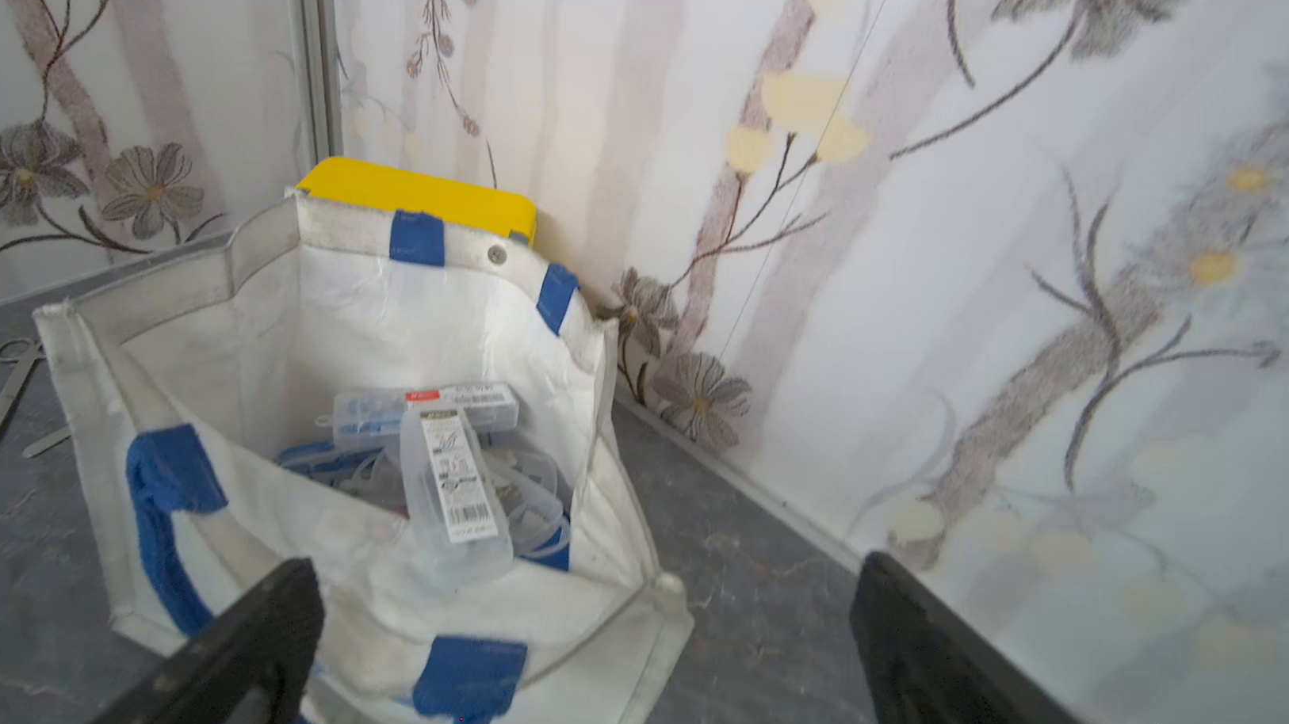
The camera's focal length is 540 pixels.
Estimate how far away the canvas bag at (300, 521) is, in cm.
29.7
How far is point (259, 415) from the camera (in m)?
0.335
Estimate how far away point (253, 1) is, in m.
0.589
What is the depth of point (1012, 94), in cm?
33.6
